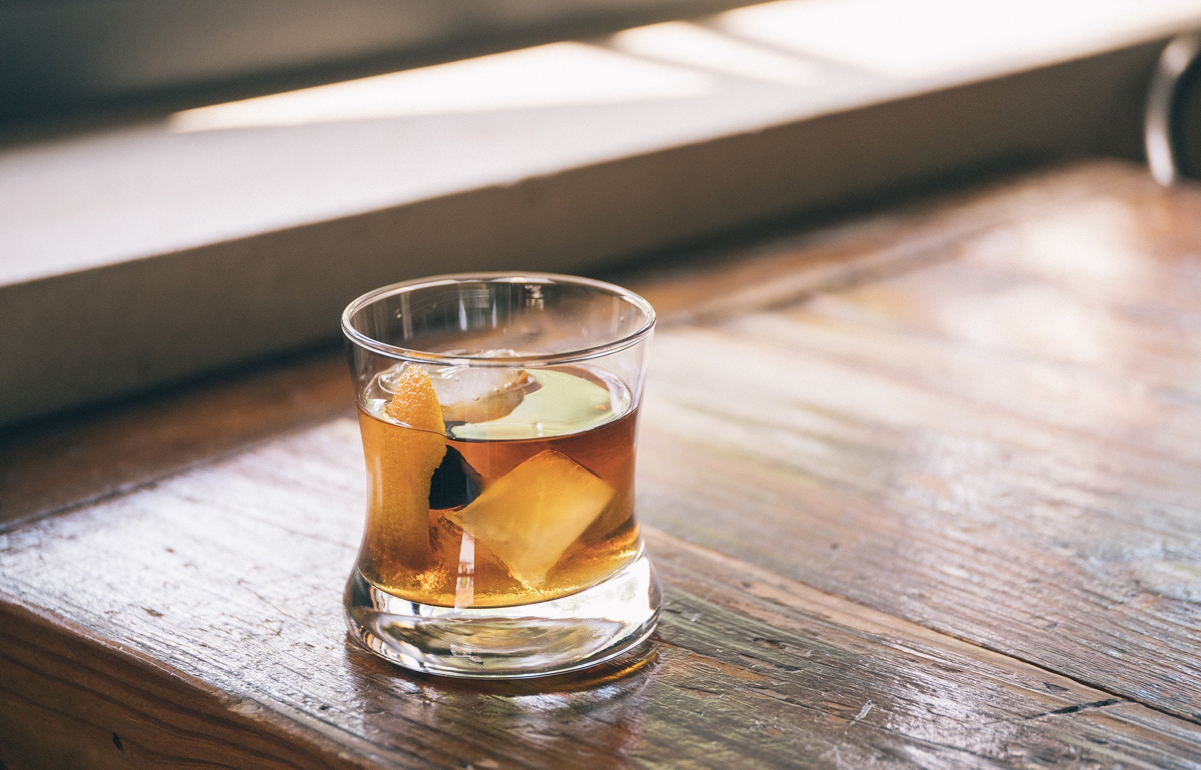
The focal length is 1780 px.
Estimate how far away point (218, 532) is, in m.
0.57
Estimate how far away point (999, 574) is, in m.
0.55
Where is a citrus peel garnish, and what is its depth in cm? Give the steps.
Location: (404, 470)
Opposite edges: (389, 569), (413, 367)
Apparent span = sqrt((413 - 389)**2 + (569 - 367)**2) = 203 px
Real span ~ 5.5 cm
Depth = focal length * real span / apparent span = 1780 * 5.5 / 203 = 48.2 cm
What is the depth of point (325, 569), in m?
0.55
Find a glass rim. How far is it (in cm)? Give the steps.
Location: (494, 360)
Opposite edges: (343, 321), (652, 319)
Apparent span = sqrt((652 - 343)**2 + (321 - 319)**2) = 309 px
Real span ~ 8.3 cm
Depth = focal length * real span / apparent span = 1780 * 8.3 / 309 = 47.8 cm
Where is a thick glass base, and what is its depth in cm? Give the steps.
Location: (508, 627)
Opposite edges: (354, 637), (657, 618)
Apparent span = sqrt((657 - 354)**2 + (637 - 618)**2) = 304 px
Real span ~ 8.2 cm
Depth = focal length * real span / apparent span = 1780 * 8.2 / 304 = 48.0 cm
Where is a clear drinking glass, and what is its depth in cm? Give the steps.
Location: (501, 471)
Opposite edges: (497, 274), (501, 676)
Apparent span = sqrt((501 - 497)**2 + (676 - 274)**2) = 402 px
Real span ~ 10.9 cm
Depth = focal length * real span / apparent span = 1780 * 10.9 / 402 = 48.3 cm
